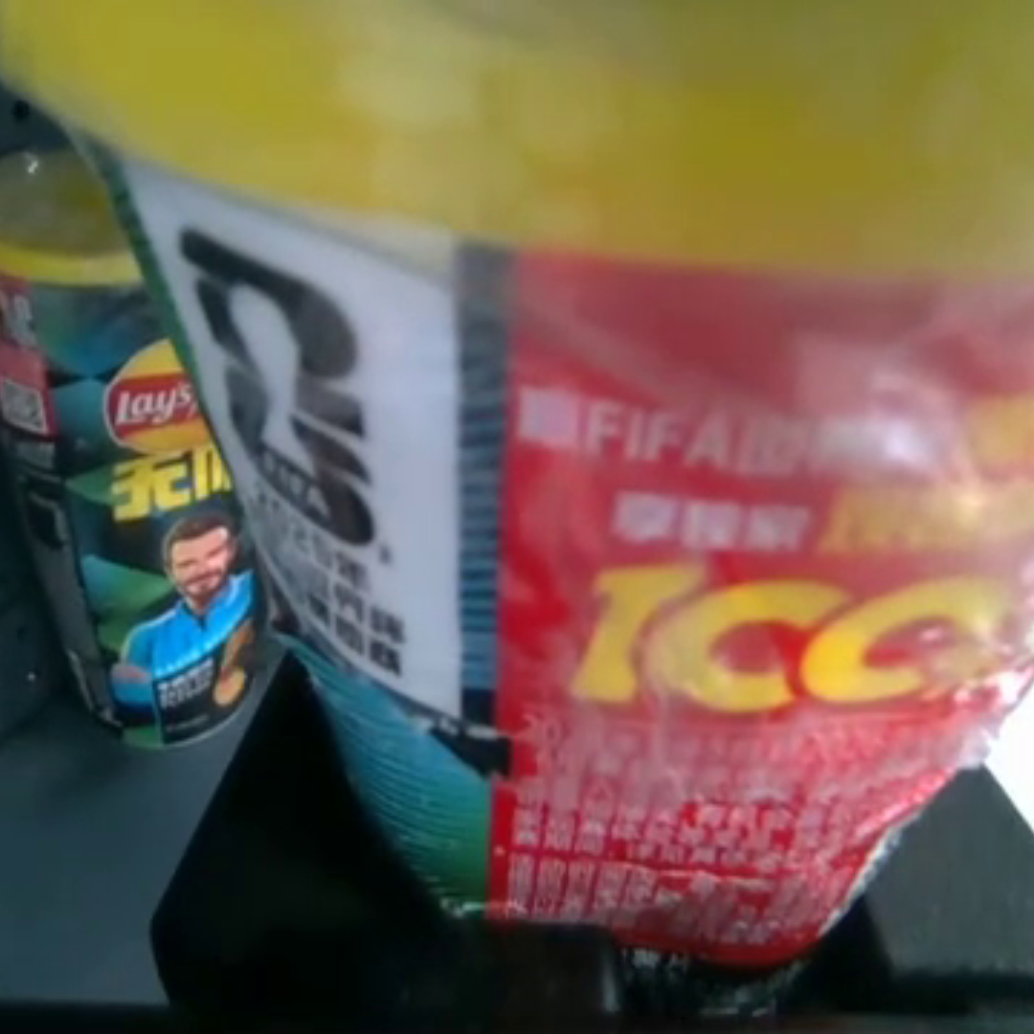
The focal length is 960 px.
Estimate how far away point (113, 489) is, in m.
0.263
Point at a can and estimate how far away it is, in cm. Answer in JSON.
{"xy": [124, 489], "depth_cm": 26.5}
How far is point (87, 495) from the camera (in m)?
0.263
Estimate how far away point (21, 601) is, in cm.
32.1
